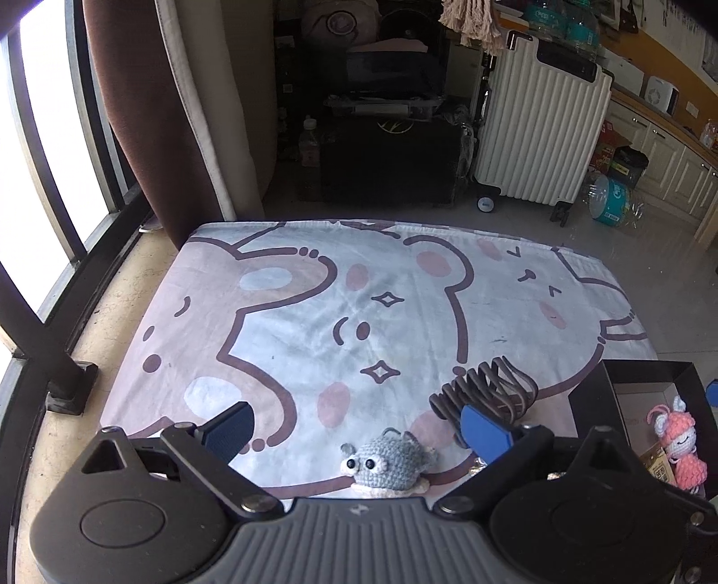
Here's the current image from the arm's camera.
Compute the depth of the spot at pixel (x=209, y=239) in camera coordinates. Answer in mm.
455

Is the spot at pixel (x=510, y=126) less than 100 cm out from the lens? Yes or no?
Yes

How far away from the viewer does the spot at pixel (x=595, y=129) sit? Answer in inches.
24.7

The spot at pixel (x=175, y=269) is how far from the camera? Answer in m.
0.429

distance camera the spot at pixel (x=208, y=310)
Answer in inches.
14.7

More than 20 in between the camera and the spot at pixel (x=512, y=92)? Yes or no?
Yes

